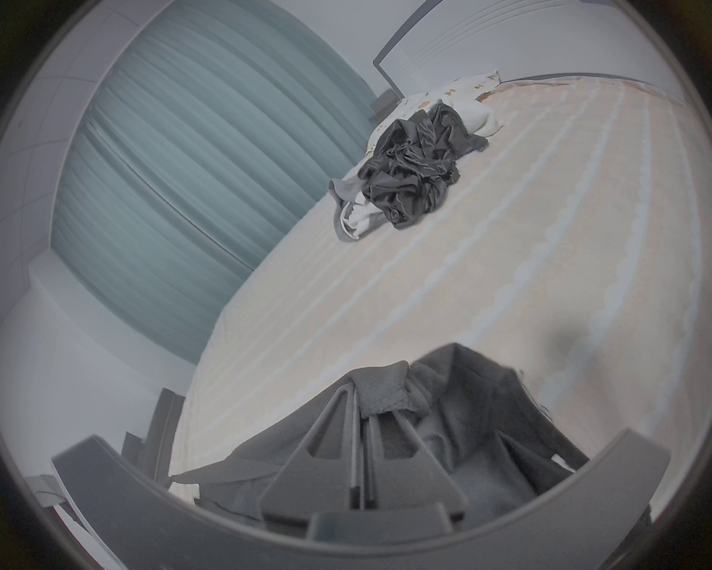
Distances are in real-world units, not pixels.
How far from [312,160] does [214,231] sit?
0.922 metres

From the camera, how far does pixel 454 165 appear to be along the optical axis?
29.4 cm

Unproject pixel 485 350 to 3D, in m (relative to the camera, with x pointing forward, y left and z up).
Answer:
(0.127, -0.100, -0.050)

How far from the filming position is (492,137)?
0.281 meters

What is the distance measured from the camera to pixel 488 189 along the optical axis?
219mm

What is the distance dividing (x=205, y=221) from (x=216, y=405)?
4.476ft

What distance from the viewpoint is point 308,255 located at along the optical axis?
558mm

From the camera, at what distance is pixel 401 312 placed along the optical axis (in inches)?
8.16

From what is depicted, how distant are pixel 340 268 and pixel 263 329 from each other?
0.878 ft

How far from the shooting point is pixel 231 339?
0.637 meters

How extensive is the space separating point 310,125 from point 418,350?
1.566m

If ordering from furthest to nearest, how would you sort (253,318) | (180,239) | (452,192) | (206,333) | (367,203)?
(206,333)
(180,239)
(253,318)
(367,203)
(452,192)

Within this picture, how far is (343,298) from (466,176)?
291 millimetres

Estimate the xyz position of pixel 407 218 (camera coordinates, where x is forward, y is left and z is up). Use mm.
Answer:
(273, -77, 100)

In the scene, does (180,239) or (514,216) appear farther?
(180,239)

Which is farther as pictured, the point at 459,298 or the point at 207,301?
the point at 207,301

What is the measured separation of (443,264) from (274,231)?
4.843ft

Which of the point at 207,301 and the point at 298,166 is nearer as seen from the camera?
the point at 298,166

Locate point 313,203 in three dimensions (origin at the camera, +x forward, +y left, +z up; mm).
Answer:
(1404, 328, 636)

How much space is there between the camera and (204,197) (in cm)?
110.8

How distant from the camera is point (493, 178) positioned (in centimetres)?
22.3

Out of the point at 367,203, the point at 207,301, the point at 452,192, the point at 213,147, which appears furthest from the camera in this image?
the point at 207,301

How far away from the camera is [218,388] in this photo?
18.02 inches
